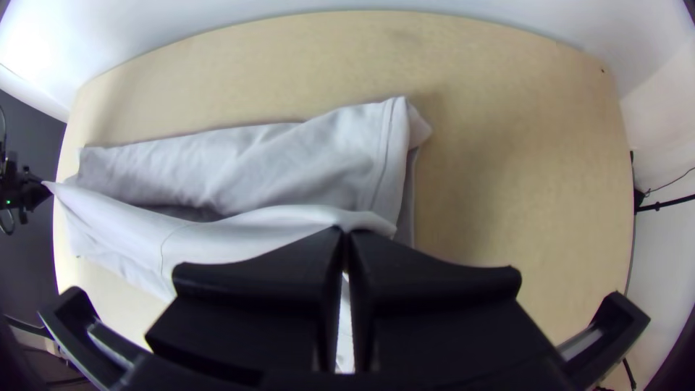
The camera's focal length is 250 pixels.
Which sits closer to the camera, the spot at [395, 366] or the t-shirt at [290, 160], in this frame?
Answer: The spot at [395, 366]
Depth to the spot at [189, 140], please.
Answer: 0.204m
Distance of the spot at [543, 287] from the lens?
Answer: 0.150m
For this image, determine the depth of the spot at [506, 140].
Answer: 0.183m
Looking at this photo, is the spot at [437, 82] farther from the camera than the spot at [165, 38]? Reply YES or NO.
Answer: NO
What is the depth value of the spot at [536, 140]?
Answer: 0.178m
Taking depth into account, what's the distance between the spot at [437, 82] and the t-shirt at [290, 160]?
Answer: 0.143m
